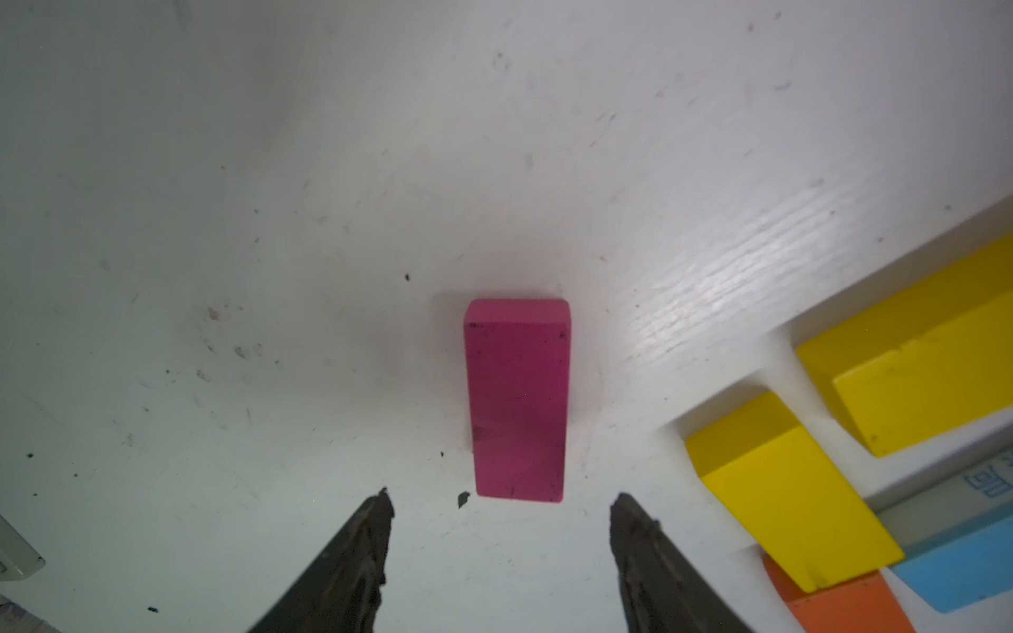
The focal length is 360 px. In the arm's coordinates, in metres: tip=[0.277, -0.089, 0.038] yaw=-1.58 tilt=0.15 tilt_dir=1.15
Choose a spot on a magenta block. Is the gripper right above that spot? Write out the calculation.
Magenta block: at (515, 401)
Where the gripper would land: (509, 463)
Gap right in the picture ≈ 0.002 m
Gap up in the picture ≈ 0.022 m
Picture right, in the arm's axes = (cos(yaw), sin(yaw)) = (cos(-1.58), sin(-1.58)) = (-0.009, -1.000)
Picture up, in the arm's axes = (-sin(yaw), cos(yaw)) = (1.000, -0.009)
Move = gap right × picture right + gap up × picture up = 0.002 × (-0.009, -1.000) + 0.022 × (1.000, -0.009) = (0.022, -0.002) m
Goal = tip + move = (0.277, -0.089) + (0.022, -0.002) = (0.299, -0.091) m
Distance to move = √(0.022² + (-0.002)²) = 0.022 m
Lined up (within 0.02 m)? 0.022 ≥ 0.02, so no
